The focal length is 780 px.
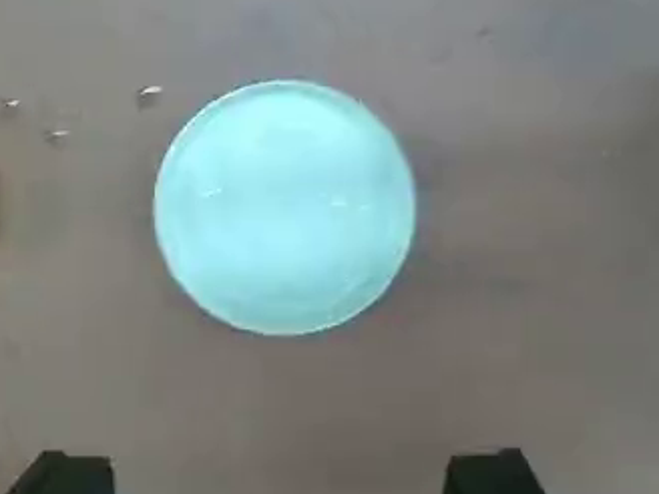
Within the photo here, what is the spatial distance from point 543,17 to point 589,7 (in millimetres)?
34

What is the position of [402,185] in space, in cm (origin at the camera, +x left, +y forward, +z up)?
(-5.3, 55.6, 4.4)

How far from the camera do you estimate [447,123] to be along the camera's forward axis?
1.835 feet

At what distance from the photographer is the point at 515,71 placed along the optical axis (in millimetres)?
552

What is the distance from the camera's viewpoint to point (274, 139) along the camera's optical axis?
1.825 ft

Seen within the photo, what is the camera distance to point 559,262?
587mm

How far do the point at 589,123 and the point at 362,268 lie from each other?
0.645 ft

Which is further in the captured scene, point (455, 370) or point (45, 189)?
point (455, 370)

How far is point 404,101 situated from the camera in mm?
554

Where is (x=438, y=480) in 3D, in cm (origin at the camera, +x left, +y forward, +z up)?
(-8.8, 62.8, -18.7)

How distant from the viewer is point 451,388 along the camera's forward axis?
60.9 cm

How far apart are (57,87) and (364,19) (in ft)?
0.729

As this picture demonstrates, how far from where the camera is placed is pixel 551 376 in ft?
2.001

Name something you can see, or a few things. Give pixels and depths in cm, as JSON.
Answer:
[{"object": "pale mint-green plate", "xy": [286, 209], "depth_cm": 56.9}]

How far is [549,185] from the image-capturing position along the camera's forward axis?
0.573 meters

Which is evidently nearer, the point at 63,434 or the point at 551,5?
the point at 551,5

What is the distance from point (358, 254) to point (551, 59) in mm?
197

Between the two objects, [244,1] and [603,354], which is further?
[603,354]
